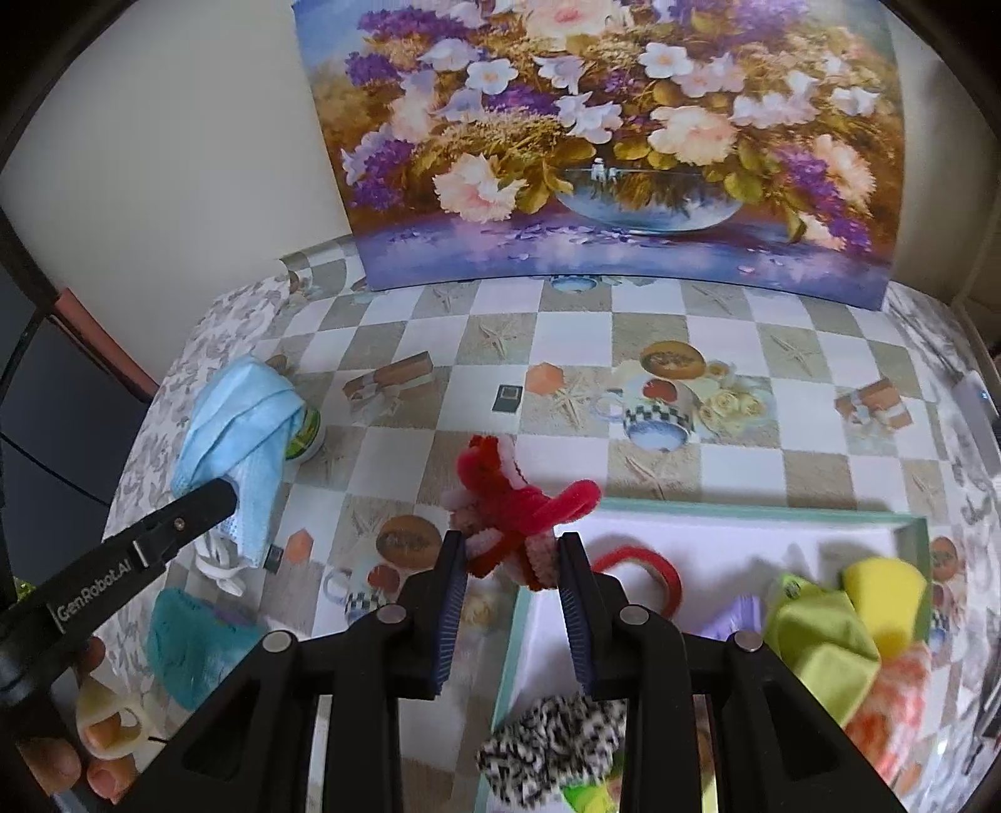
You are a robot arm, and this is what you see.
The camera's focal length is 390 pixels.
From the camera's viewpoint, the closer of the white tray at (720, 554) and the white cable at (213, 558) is the white cable.
